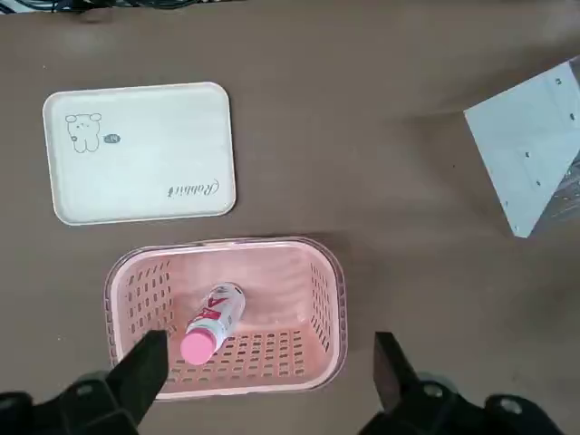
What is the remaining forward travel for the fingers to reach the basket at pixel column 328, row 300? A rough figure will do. Roughly 30 centimeters ahead of the tips.
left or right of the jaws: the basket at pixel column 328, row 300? I'm going with right.
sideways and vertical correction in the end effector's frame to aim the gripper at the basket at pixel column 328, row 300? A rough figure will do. Move 5 centimeters to the right and 9 centimeters down.
